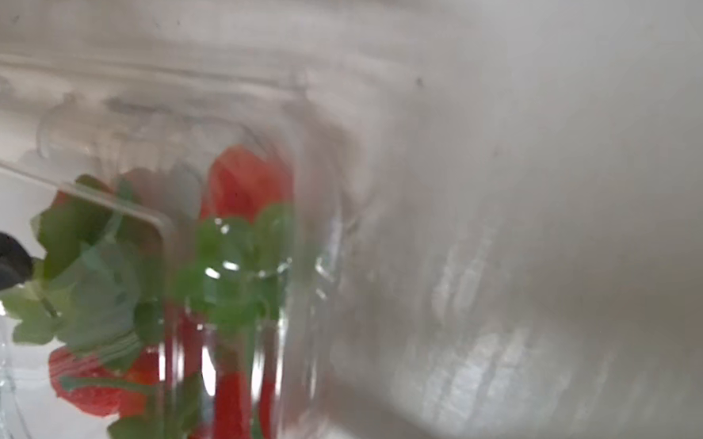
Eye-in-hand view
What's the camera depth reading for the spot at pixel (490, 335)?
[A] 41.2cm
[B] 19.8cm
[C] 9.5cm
C
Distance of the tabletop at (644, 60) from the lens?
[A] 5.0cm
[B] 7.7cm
B
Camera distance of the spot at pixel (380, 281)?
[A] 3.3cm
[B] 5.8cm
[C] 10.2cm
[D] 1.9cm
C
